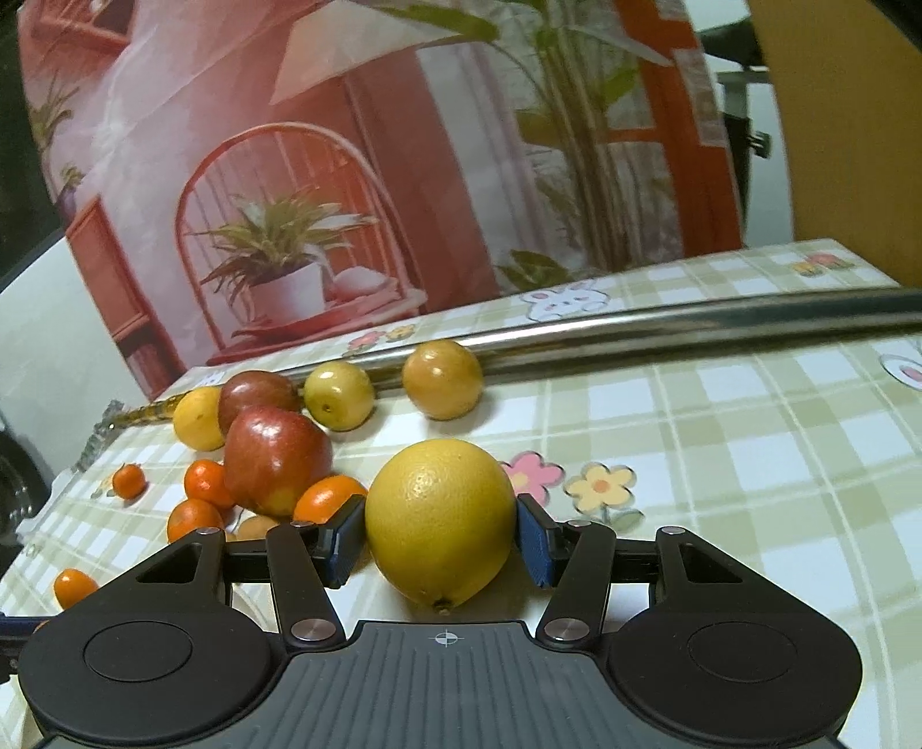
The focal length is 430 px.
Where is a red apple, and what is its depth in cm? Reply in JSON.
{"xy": [276, 451], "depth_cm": 20.5}
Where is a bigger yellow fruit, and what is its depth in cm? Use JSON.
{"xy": [439, 505], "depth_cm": 11.8}
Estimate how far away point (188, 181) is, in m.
0.568
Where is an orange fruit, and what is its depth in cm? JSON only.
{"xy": [328, 495], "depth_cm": 18.9}
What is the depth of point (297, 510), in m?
0.191
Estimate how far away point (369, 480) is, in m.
0.240
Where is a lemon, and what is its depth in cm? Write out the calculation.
Location: (337, 388)
Endpoints: (328, 362), (350, 429)
Size in the image = √((350 - 328)² + (429 - 362)²) = 71 px
Physical size ≈ 4.7 cm
Distance from the camera = focal length · physical size / size in the image = 430 · 4.7 / 71 = 28.5 cm
